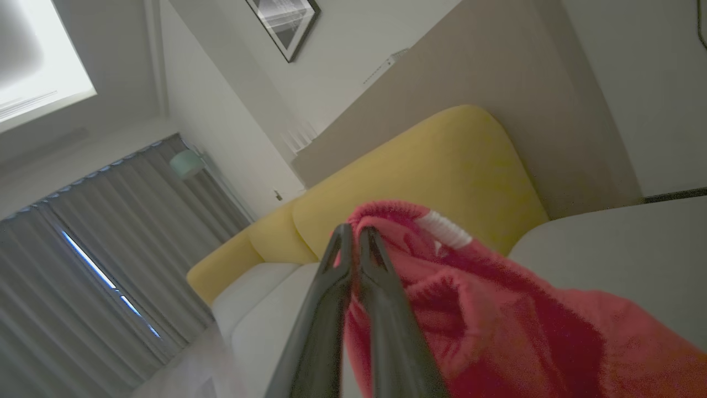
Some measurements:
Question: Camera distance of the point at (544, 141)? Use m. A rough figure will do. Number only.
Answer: 0.73

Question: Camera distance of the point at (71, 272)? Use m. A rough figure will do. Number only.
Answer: 2.51

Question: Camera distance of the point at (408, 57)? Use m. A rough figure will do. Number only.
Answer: 0.84

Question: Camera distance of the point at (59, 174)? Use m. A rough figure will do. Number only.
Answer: 2.55

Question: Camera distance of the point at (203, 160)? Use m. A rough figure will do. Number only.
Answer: 2.91

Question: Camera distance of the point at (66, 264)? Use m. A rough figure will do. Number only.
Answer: 2.50

